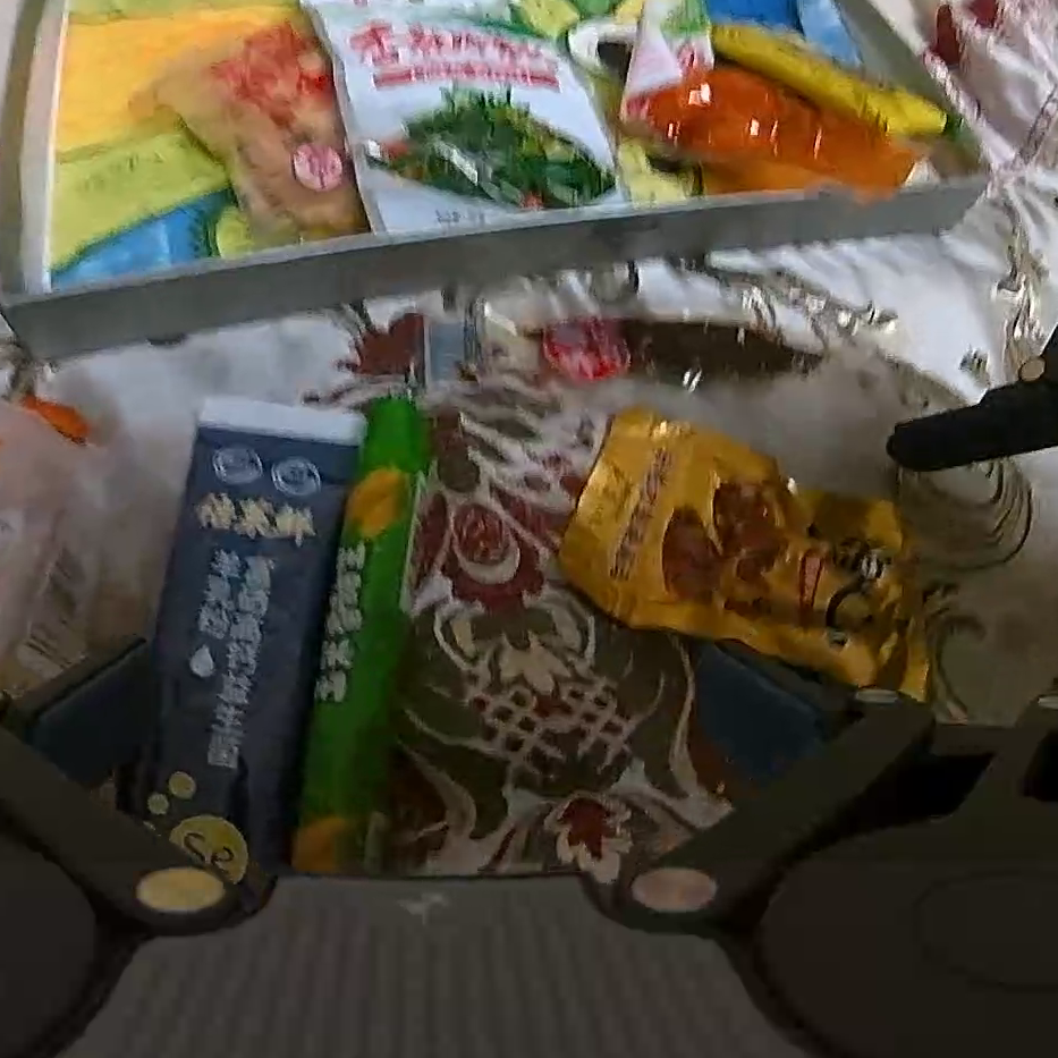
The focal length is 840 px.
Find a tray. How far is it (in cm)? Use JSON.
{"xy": [481, 252], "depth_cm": 24.0}
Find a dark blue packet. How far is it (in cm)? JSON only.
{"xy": [240, 620], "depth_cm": 18.0}
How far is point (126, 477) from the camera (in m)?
0.195
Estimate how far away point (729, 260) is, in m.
0.266
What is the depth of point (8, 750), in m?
0.077
